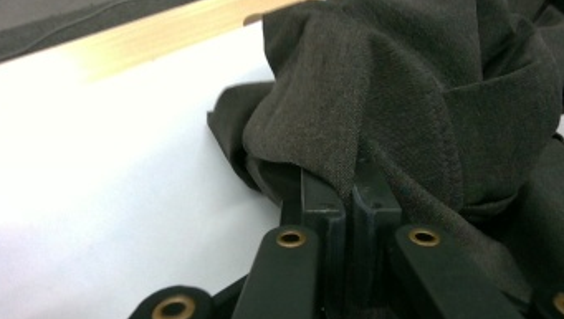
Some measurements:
Q: So how far away from us is the point at (88, 14) in this picture, in centimetres? Reply in plain English.
A: In camera coordinates, the point at (88, 14) has a depth of 146.6 cm.
Q: The point at (88, 14) and the point at (55, 252): distance, in centimetres? Reply in plain English.
A: A straight line from the point at (88, 14) to the point at (55, 252) would be 149.3 cm long.
Q: Let me know the depth of the point at (394, 4). [centimetres] Reply in plain English.
A: The estimated depth of the point at (394, 4) from the camera is 14.1 cm.
